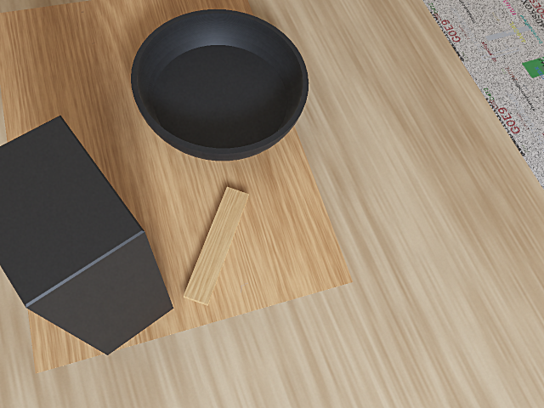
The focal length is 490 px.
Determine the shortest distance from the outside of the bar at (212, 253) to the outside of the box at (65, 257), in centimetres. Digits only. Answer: 1
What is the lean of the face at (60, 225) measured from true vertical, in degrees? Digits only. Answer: 90
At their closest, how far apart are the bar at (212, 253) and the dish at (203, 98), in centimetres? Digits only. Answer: 2
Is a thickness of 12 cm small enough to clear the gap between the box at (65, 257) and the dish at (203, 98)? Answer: nope
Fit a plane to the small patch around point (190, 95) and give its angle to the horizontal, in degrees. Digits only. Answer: 0
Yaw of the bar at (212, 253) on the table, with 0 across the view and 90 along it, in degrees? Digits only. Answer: 72
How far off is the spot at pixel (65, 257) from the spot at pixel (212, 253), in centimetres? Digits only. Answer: 16
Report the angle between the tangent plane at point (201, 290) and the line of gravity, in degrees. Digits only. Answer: 90
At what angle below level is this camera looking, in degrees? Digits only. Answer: 66
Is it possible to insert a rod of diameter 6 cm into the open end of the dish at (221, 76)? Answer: yep
